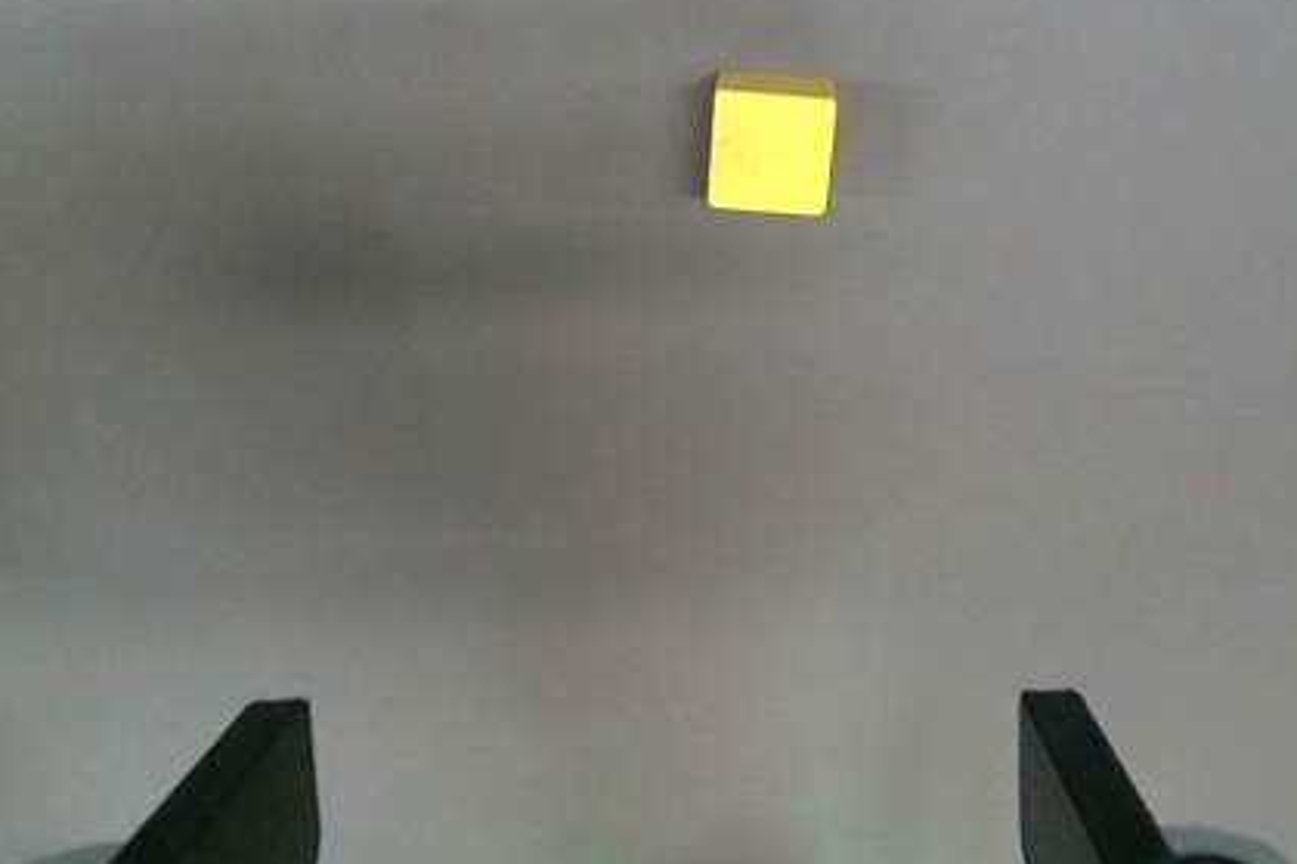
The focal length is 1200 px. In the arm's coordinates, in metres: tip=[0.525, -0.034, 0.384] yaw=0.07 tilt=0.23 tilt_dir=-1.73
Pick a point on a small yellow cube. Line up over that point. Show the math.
Small yellow cube: at (772, 119)
Where the gripper would land: (755, 149)
Offset right in the image ≈ 0.007 m
Offset up in the image ≈ 0.013 m
Image right, in the arm's axes = (cos(yaw), sin(yaw)) = (cos(0.07), sin(0.07)) = (0.998, 0.070)
Image up, in the arm's axes = (-sin(yaw), cos(yaw)) = (-0.070, 0.998)
Move = offset right × image right + offset up × image up = 0.007 × (0.998, 0.070) + 0.013 × (-0.070, 0.998) = (0.006, 0.013) m
Target = tip + move = (0.525, -0.034) + (0.006, 0.013) = (0.531, -0.021) m
Length of the move = √(0.006² + 0.013²) = 0.014 m
Lined up already (within 0.02 m)? 0.014 < 0.02, so yes
